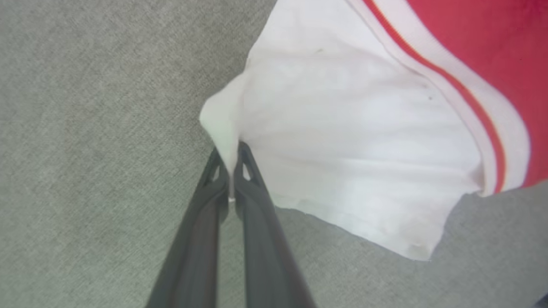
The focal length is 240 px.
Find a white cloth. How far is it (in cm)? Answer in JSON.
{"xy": [352, 130], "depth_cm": 11.4}
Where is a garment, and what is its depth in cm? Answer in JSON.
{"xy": [385, 131], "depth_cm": 11.3}
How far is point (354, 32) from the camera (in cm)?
11.4
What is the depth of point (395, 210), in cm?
11.9
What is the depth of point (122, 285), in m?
0.131
